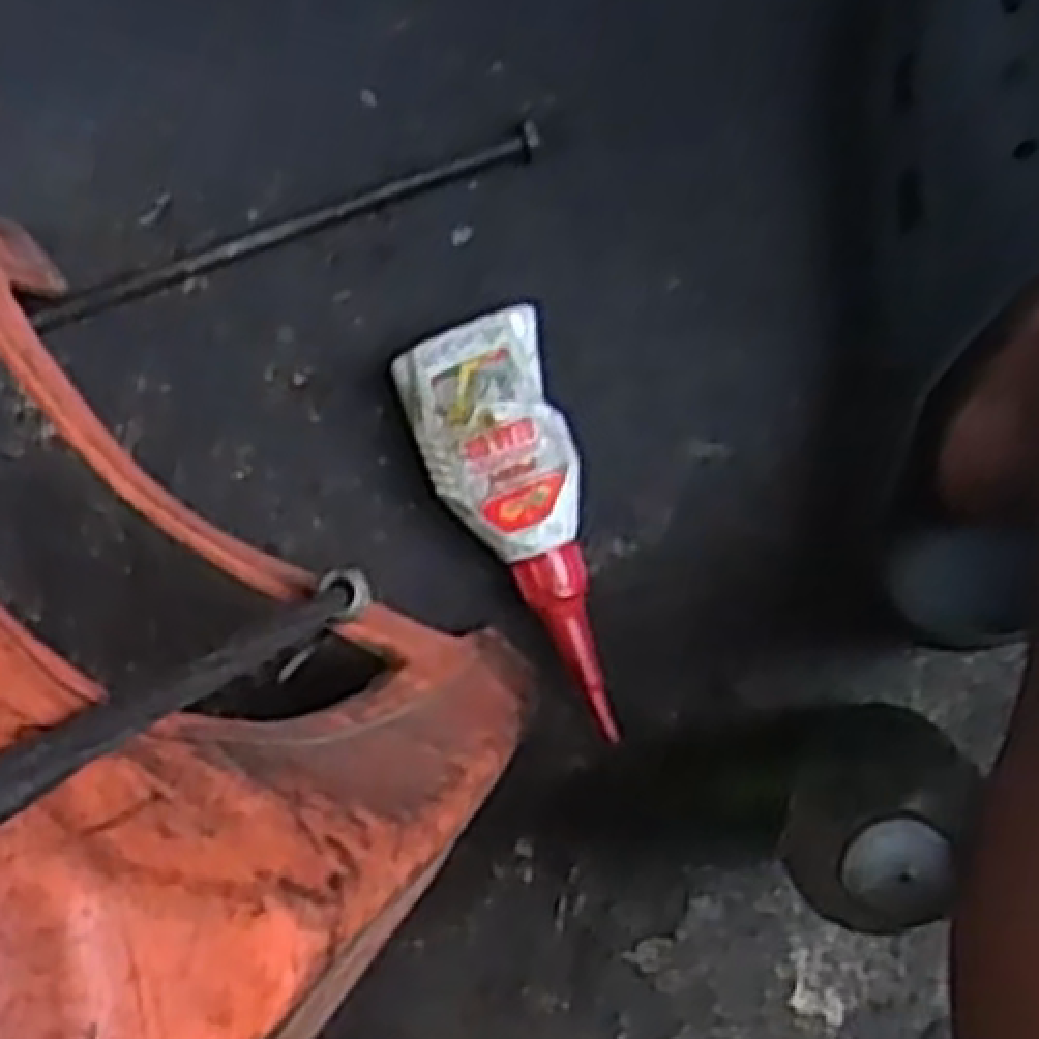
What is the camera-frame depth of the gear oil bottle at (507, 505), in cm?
60.8
